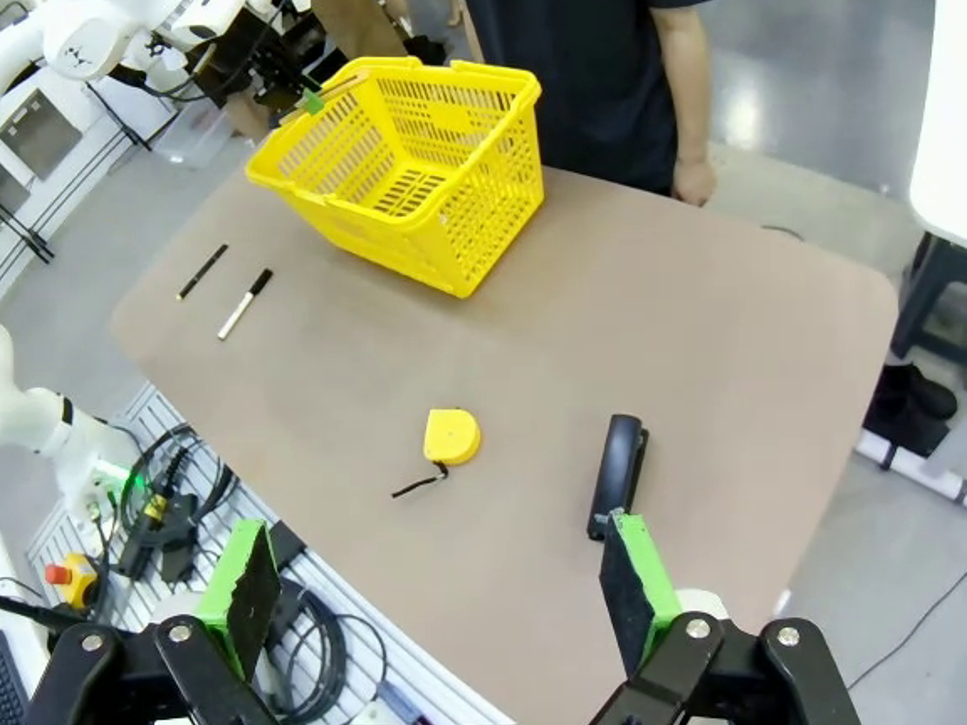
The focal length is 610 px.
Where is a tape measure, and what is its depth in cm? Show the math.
Position in the image: (450, 435)
Edges: (423, 437), (480, 437)
Span in the image = 480 - 423 = 57 px
Real span ≈ 6.2 cm
Distance = focal length · real span / span in the image = 610 · 6.2 / 57 = 66.4 cm
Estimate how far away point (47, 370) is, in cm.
285.0
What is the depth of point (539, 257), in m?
0.754
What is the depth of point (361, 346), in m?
0.790
